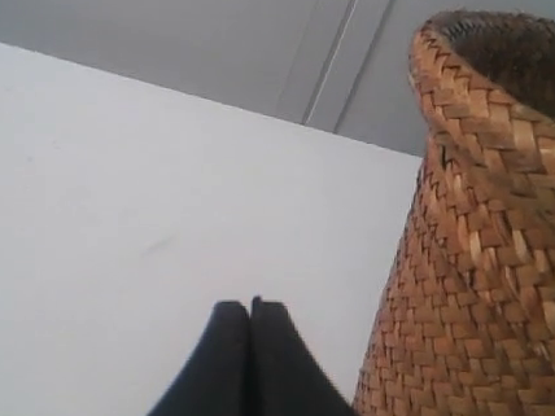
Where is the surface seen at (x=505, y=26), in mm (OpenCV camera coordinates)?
(103, -83, 294)

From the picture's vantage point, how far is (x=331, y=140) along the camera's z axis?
77.0 cm

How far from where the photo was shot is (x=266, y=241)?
1.710 feet

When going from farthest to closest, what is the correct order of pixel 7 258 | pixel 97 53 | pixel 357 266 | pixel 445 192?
pixel 97 53, pixel 357 266, pixel 7 258, pixel 445 192

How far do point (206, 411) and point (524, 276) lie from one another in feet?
0.402

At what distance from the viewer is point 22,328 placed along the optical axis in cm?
35.2

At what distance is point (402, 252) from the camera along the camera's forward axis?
0.820 ft

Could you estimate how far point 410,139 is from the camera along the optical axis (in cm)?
122.4

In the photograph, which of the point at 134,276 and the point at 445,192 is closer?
the point at 445,192

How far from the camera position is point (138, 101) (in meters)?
0.671

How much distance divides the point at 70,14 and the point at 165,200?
641 mm

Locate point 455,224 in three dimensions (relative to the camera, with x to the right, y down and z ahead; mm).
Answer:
(54, 5, 200)

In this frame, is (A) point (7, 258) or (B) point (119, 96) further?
(B) point (119, 96)

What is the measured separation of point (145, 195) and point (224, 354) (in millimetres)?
434

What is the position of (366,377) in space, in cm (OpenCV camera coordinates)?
(3.7, 7.0, 27.3)

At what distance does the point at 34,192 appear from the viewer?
1.523 feet

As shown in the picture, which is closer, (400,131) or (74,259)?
(74,259)

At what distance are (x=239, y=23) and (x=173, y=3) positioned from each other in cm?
11.5

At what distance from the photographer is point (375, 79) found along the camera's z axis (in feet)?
3.769

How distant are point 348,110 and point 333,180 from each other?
20.90 inches

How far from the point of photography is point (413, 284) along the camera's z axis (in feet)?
0.758

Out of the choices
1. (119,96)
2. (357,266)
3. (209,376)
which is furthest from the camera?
(119,96)

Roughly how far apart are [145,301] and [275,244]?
14.6 centimetres
